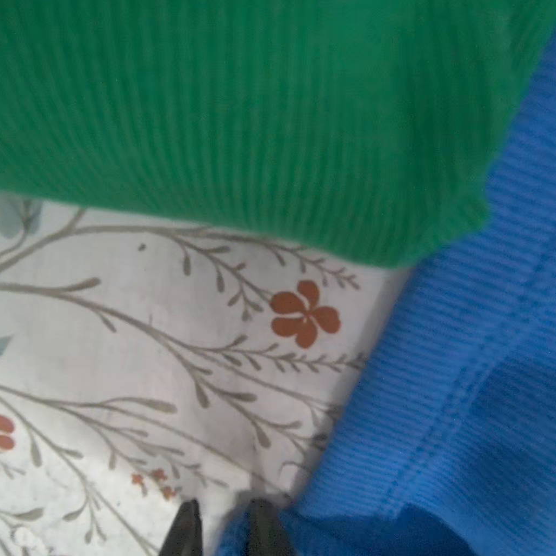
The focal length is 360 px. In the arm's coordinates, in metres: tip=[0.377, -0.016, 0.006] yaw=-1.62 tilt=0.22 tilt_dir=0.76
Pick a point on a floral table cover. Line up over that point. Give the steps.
Floral table cover: at (14, 369)
Where the gripper would land: (229, 508)
Error right in the image ~ -0.055 m
Error up in the image ~ 0.036 m
Image right, in the arm's axes = (cos(yaw), sin(yaw)) = (cos(-1.62), sin(-1.62)) = (-0.049, -0.999)
Image up, in the arm's axes = (-sin(yaw), cos(yaw)) = (0.999, -0.049)
Move = error right * image right + error up * image up = -0.055 * (-0.049, -0.999) + 0.036 * (0.999, -0.049) = (0.039, 0.053) m
New position = tip + move = (0.377, -0.016) + (0.039, 0.053) = (0.416, 0.037) m
Length of the move = sqrt(0.039**2 + 0.053**2) = 0.066 m
Lined up before the move (within 0.02 m)? 0.066 >= 0.02, so no
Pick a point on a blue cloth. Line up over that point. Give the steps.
Blue cloth: at (543, 492)
Where the gripper would land: (229, 508)
Error right in the image ~ 0.069 m
Error up in the image ~ 0.020 m
Image right, in the arm's axes = (cos(yaw), sin(yaw)) = (cos(-1.62), sin(-1.62)) = (-0.049, -0.999)
Image up, in the arm's axes = (-sin(yaw), cos(yaw)) = (0.999, -0.049)
Move = error right * image right + error up * image up = 0.069 * (-0.049, -0.999) + 0.020 * (0.999, -0.049) = (0.017, -0.070) m
New position = tip + move = (0.377, -0.016) + (0.017, -0.070) = (0.394, -0.086) m
Length of the move = sqrt(0.017**2 + (-0.070)**2) = 0.072 m
Lined up before the move (within 0.02 m)? 0.072 >= 0.02, so no
